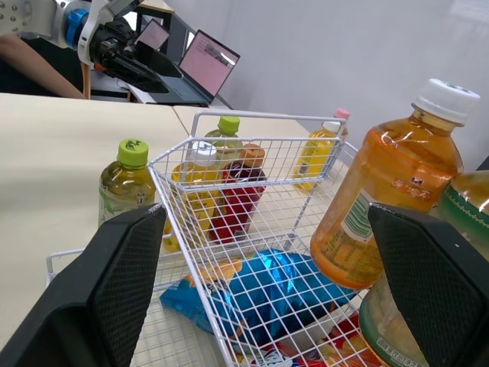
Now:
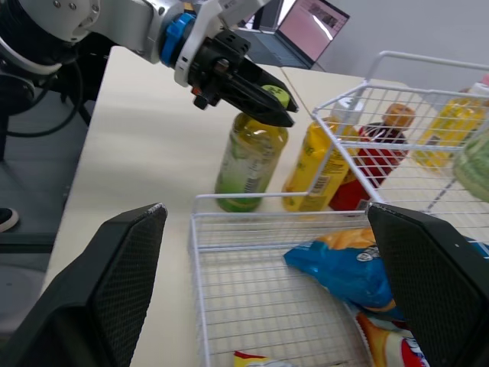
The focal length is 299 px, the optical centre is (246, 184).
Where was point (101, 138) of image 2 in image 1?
out of view
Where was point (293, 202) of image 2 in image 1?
[170, 243]
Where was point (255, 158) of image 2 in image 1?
[118, 208]
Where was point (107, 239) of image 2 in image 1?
on the gripper
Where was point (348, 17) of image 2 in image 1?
[238, 56]
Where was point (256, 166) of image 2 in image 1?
hidden
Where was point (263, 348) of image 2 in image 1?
out of view
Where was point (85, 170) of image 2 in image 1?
out of view
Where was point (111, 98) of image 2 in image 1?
out of view
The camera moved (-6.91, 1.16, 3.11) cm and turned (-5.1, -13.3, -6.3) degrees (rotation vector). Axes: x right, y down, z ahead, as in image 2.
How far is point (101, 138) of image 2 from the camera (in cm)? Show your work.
In image 1: out of view, so can't triangulate
Estimated depth ≈ 40.8 cm
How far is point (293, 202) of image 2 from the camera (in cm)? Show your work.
In image 1: (170, 243)
Lens distortion: small
Corrected for the turn = (170, 243) rotated by (5.1, 13.3, 6.3) degrees = (237, 210)
Disparity in x = 237 - 293 = -56 px
Pixels from centre = 237 - 246 = -9 px
Depth = (focal length · move right - pixels from centre · move ahead) / disparity = (299 · (-6.91) - (-9) · 3.11) / (-56) = (-2066.09 - (-27.99)) / (-56) = -2038.1 / (-56) = 36.4 cm
